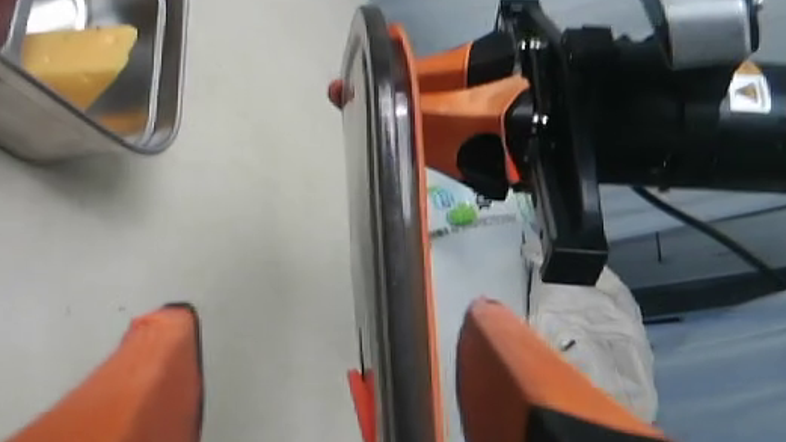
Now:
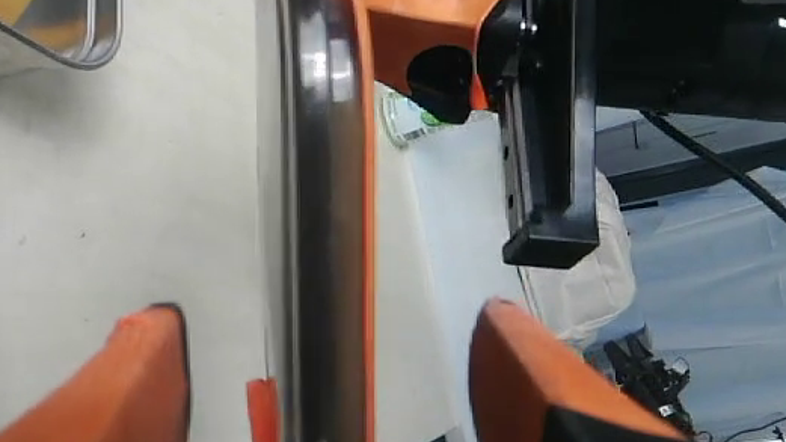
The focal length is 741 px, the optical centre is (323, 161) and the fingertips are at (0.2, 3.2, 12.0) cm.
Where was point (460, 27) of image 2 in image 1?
[490, 118]
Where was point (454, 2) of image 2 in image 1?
[484, 102]
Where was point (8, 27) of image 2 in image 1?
[81, 113]
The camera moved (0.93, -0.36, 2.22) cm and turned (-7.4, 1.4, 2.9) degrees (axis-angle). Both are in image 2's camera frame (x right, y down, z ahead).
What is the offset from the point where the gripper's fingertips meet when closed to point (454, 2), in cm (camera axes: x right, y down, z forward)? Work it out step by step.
Match in image 1: (484, 102)
Lens distortion: small, but the shift is too small to rely on once the turn is undone
Depth by eye ≈ 21.7 cm
Right of the camera = (x - centre x) × depth / focal length = (454 - 323) × 21.7 / 741 = 3.8 cm
Down from the camera = (y - centre y) × depth / focal length = (2 - 161) × 21.7 / 741 = -4.7 cm
From the fingertips = (right, down, depth) - fingertips = (3.8, -4.7, 21.7) - (0.2, 3.2, 12.0) = (3.6, -7.9, 9.7) cm
Between the fingers? no
